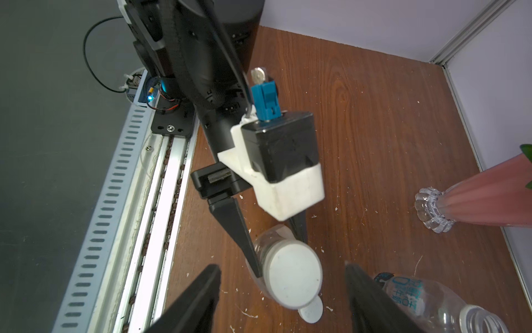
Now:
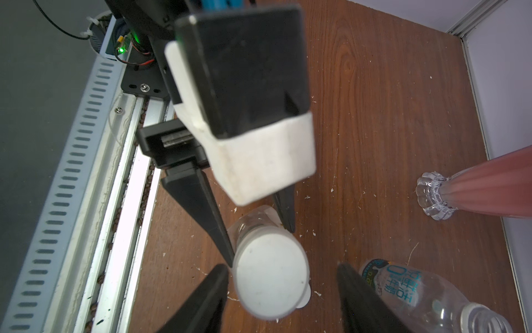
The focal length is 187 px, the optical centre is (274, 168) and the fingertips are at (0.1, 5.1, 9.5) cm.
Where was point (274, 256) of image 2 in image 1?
[296, 260]
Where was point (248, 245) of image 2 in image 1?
[276, 253]
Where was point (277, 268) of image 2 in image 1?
[298, 269]
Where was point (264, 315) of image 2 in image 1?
[290, 305]
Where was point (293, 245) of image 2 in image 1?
[309, 252]
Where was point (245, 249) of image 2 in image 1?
[274, 256]
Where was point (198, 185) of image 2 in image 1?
[235, 210]
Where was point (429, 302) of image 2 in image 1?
[434, 310]
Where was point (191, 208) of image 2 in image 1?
[229, 228]
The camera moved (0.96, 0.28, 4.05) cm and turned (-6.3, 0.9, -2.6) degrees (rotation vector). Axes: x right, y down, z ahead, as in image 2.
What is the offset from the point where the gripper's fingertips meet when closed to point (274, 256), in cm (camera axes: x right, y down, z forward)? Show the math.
Same point in image 1: (296, 260)
Lens distortion: small, but non-square pixels can throw off triangulation
Estimated depth ≈ 10.2 cm
Right of the camera ≈ 0.0 cm
Down from the camera ≈ 4.5 cm
Offset = (right, down, depth) − fingertips = (0.0, 4.5, 10.2) − (0.1, 5.1, 9.5) = (-0.1, -0.6, 0.7) cm
Is that point where the fingertips would close? maybe
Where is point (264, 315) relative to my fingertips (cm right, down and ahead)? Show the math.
Same point in image 1: (290, 305)
Lens distortion: small
Corrected for the turn = (290, 305) rotated by (6.3, -0.9, 2.6) degrees = (281, 276)
Disparity in y = 276 − 315 = -39 px
Pixels from centre = 276 − 168 = 108 px
Depth = (focal length × move down − pixels from centre × move ahead) ÷ disparity = (187 × 0.28 − 108 × 4.05) ÷ (-39) = (52.36 − 437.4) ÷ (-39) = -385.04 ÷ (-39) = 9.9 cm
Right of the camera ≈ -0.6 cm
Down from the camera ≈ 7.3 cm
Offset = (right, down, depth) − fingertips = (-0.6, 7.3, 9.9) − (0.1, 5.1, 9.5) = (-0.7, 2.2, 0.4) cm
Is that point where the fingertips would close? no
